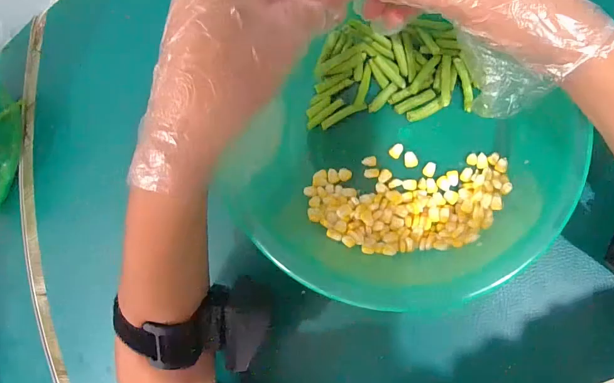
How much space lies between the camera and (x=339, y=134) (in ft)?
0.975

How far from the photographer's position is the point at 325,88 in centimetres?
29.8

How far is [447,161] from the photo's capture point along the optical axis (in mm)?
273

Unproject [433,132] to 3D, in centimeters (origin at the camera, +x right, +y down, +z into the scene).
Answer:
(9.4, -4.6, 27.8)

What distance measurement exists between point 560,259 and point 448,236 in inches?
3.80

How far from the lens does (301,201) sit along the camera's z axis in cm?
28.2

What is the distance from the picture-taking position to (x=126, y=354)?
0.727 ft

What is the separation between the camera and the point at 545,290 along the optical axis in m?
0.246

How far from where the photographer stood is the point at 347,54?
0.292 m

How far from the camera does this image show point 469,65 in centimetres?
19.2

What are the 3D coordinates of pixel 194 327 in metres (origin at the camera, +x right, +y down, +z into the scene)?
(-0.074, 0.084, 0.227)

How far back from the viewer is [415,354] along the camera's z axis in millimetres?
269

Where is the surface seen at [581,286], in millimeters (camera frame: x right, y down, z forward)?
(212, 73, 239)
